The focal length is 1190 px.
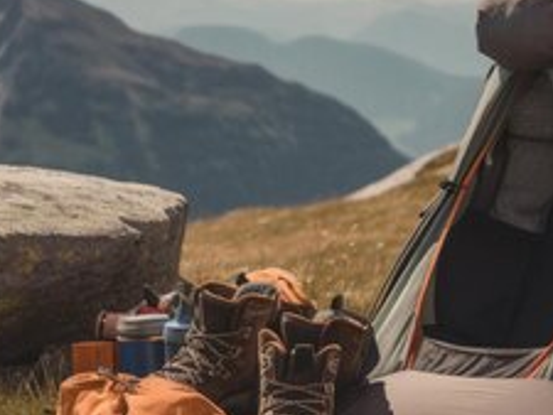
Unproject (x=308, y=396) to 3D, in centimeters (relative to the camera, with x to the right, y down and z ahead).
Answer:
(17, 101, 638)

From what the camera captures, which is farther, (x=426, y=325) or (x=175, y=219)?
(x=175, y=219)

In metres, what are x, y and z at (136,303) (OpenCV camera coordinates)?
(-1.17, 0.81, 10.28)

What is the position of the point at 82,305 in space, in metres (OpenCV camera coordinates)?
(-1.54, 0.79, 9.85)

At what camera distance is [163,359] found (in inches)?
326

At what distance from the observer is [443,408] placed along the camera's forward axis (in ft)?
21.9

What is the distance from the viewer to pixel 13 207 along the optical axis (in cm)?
964

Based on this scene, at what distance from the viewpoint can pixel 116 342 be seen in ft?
27.3

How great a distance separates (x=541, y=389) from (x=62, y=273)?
14.0 feet

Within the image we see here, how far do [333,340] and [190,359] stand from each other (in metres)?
0.94

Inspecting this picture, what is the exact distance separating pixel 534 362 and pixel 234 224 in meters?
25.5

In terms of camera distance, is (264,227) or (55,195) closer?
(55,195)

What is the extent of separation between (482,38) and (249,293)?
227 cm

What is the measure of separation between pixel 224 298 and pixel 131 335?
1.38 metres

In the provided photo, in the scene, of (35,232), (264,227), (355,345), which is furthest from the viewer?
(264,227)

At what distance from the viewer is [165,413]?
21.2 ft

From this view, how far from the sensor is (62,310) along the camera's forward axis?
9.77 m

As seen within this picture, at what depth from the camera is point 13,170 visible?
11.0 m

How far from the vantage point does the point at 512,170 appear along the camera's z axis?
8014 mm

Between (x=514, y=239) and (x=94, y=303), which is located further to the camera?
(x=94, y=303)

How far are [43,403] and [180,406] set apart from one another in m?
1.94

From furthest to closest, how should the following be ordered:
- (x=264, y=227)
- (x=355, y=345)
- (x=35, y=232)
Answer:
(x=264, y=227)
(x=35, y=232)
(x=355, y=345)

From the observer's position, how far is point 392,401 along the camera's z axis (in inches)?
271
